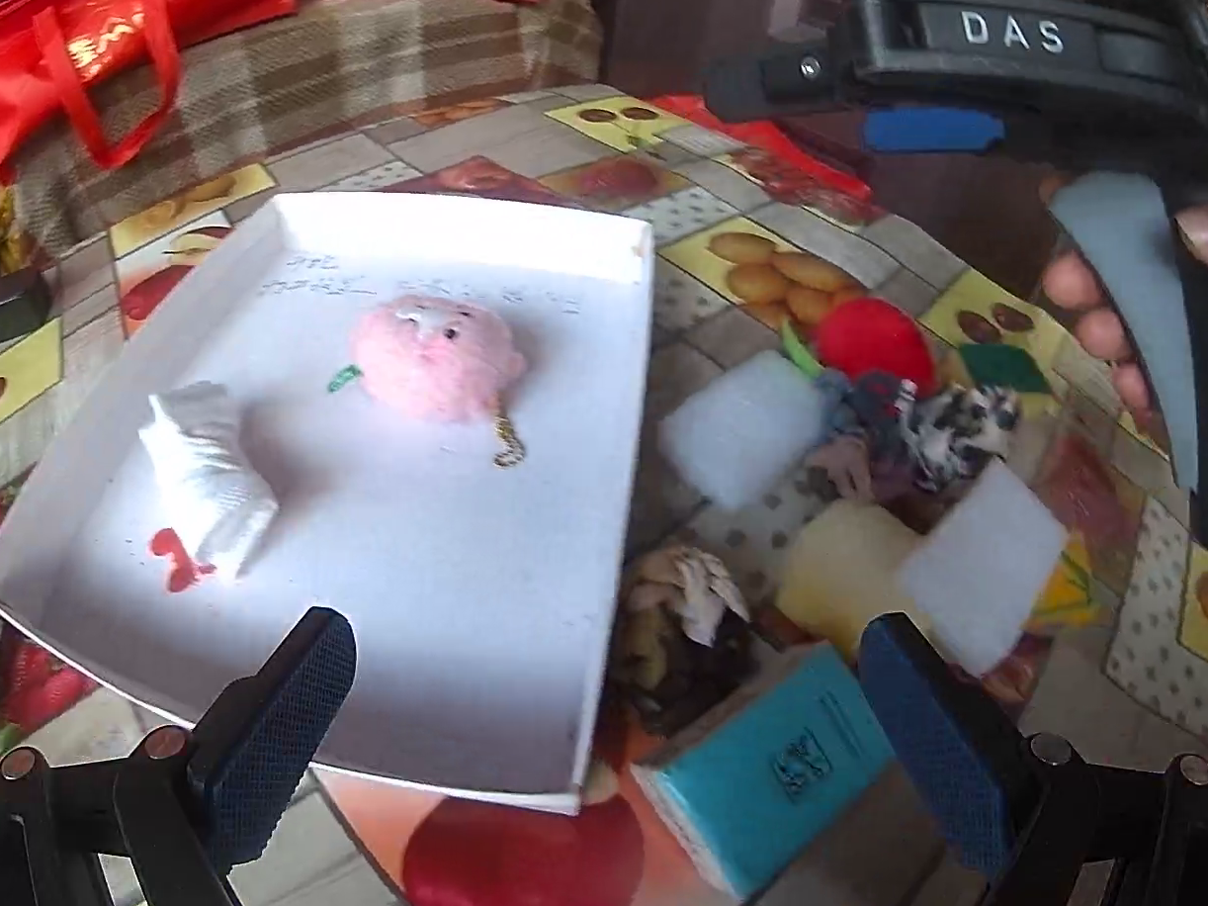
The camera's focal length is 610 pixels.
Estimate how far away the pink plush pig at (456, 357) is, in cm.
26.6
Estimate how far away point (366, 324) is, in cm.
25.3
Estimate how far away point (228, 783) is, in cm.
6.2
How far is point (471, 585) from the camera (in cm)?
21.9
